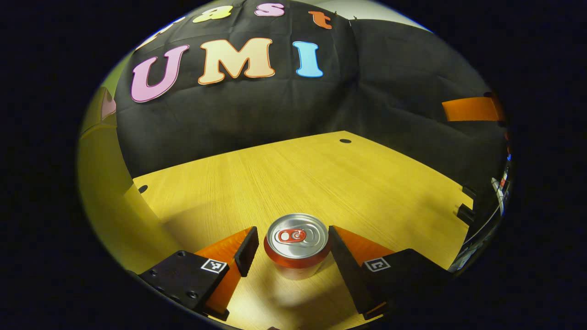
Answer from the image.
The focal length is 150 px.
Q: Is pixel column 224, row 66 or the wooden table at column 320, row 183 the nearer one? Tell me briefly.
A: The wooden table at column 320, row 183, it seems.
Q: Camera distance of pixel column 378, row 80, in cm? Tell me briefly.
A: Close to 52.9 centimetres.
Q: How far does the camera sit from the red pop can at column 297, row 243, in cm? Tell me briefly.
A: Estimated at 9.8 centimetres.
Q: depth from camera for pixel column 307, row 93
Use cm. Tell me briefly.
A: Looks like 57.3 centimetres.
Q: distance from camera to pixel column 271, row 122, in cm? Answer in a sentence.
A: The depth is 60.3 centimetres.
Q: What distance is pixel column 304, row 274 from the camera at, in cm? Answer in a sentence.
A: It's 10.8 centimetres away.
